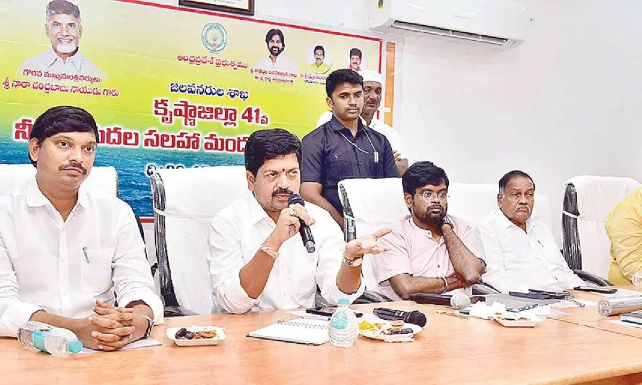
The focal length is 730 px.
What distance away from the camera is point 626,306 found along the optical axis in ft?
7.84

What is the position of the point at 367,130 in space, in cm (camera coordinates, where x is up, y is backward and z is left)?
(32, -380, -24)

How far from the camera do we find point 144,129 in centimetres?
391

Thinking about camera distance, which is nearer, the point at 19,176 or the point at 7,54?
the point at 19,176

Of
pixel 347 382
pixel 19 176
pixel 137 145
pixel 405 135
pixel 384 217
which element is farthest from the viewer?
pixel 405 135

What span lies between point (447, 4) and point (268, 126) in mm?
1409

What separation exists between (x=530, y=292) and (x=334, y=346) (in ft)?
4.02

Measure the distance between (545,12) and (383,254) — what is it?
9.85ft

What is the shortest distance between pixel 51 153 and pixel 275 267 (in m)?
0.83

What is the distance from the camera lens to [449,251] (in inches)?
122

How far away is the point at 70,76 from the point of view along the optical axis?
3703mm

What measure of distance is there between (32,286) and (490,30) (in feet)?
11.8

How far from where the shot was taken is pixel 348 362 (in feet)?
5.35

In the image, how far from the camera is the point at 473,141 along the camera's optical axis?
5.01 metres

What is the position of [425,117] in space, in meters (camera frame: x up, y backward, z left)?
(0.49, -4.79, -0.69)

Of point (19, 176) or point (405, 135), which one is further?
point (405, 135)

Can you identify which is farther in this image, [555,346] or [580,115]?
[580,115]

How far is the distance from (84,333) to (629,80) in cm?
512

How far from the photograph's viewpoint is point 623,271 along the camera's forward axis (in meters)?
3.67

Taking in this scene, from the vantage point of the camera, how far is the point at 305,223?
6.95 ft

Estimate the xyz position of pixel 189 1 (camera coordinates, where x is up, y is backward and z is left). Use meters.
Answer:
(1.04, -3.98, 0.72)

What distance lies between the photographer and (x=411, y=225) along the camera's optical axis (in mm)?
3143

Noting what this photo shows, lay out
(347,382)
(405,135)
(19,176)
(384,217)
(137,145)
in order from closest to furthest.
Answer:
(347,382)
(19,176)
(384,217)
(137,145)
(405,135)
